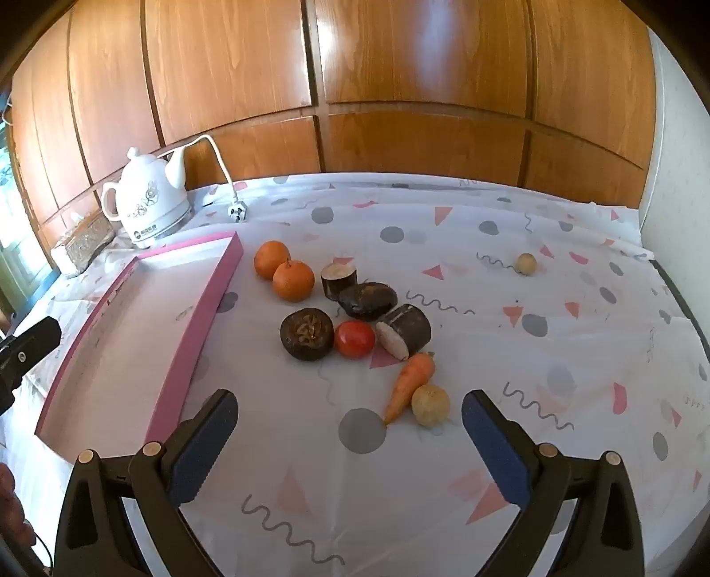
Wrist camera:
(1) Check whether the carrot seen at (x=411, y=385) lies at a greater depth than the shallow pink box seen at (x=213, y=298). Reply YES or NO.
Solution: NO.
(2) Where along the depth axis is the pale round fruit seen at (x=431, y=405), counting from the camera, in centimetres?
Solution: 15.3 centimeters.
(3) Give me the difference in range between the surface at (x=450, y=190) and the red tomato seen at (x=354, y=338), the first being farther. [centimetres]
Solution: 23.1 centimeters.
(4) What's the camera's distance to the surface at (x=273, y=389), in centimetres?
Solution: 18.8 centimeters.
